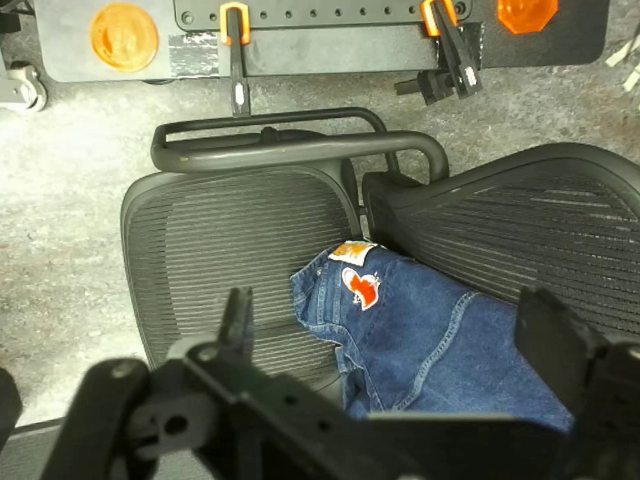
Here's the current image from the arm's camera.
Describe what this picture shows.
Looking down past a dark gripper, a blue denim garment with a red and white patch lies on a dark mesh office chair, next to a table edge with orange and black clamps.
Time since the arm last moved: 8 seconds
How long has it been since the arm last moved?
It has been 8 seconds since the arm last moved.
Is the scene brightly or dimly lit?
The scene is brightly lit, with the floor on the left looking especially pale.
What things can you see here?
Mesh chair, denim garment, clamps, table edge, orange objects, concrete-like floor, gripper
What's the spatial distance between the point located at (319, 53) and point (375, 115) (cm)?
77.5 centimeters
